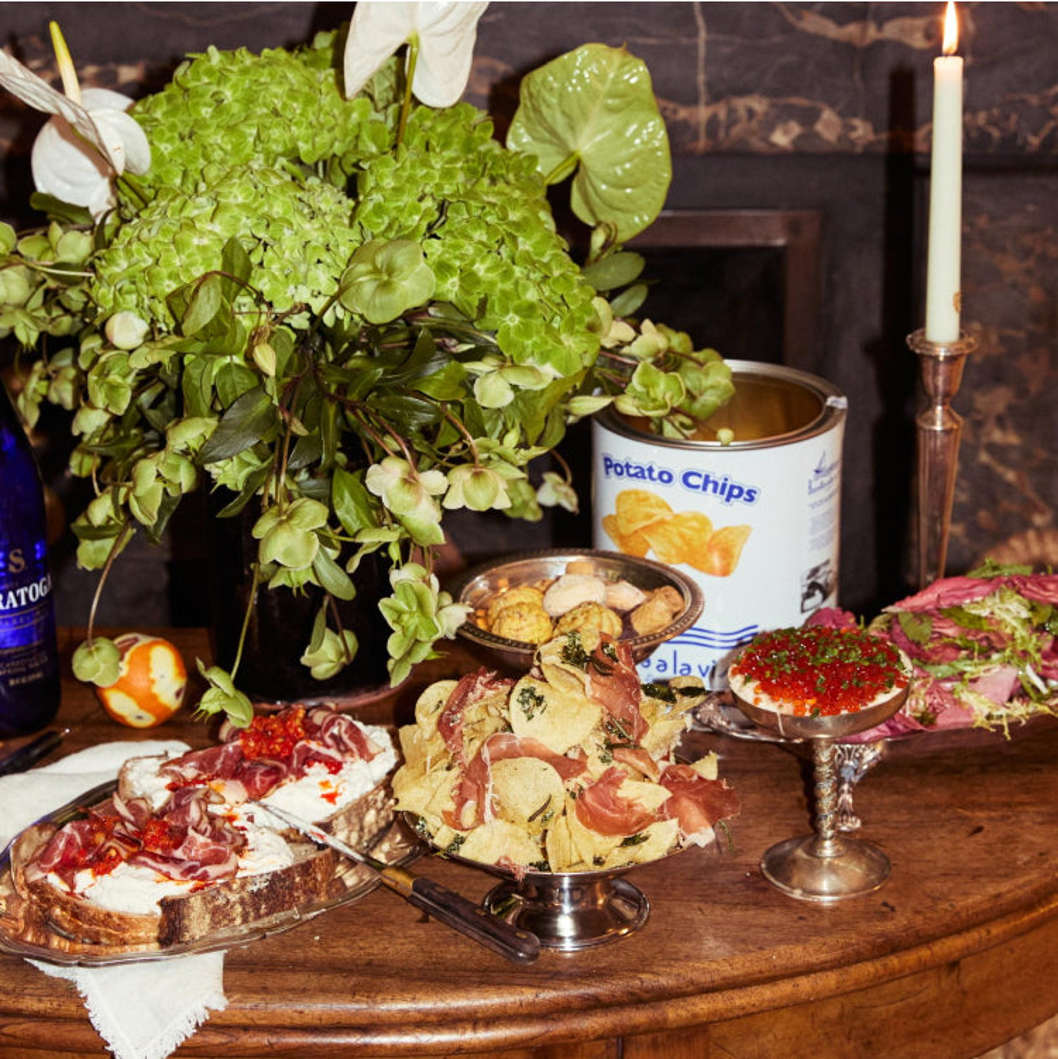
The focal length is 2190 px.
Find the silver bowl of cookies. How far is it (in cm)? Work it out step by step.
Location: (572, 602)
Endpoints: (461, 602), (701, 597)
Size in pixels = sqrt((701 - 461)**2 + (602 - 597)**2) = 240 px
True size ~ 18.5 cm
Depth = focal length * true size / size in pixels = 2190 * 18.5 / 240 = 168.8 cm
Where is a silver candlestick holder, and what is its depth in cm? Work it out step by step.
Location: (935, 449)
Endpoints: (924, 587), (941, 344)
Size in pixels = sqrt((941 - 924)**2 + (587 - 344)**2) = 244 px
True size ~ 20.0 cm
Depth = focal length * true size / size in pixels = 2190 * 20.0 / 244 = 179.5 cm
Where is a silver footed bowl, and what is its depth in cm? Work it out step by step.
Location: (560, 900)
Endpoints: (405, 821), (645, 922)
Size in pixels = sqrt((645 - 405)**2 + (922 - 821)**2) = 260 px
True size ~ 17.9 cm
Depth = focal length * true size / size in pixels = 2190 * 17.9 / 260 = 150.8 cm
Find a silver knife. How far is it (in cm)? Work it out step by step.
Location: (432, 897)
Endpoints: (257, 804), (536, 956)
Size in pixels = sqrt((536 - 257)**2 + (956 - 804)**2) = 318 px
True size ~ 21.6 cm
Depth = focal length * true size / size in pixels = 2190 * 21.6 / 318 = 148.8 cm
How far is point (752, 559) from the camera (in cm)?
170.8
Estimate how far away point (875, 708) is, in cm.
148.6
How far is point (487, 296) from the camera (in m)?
1.551
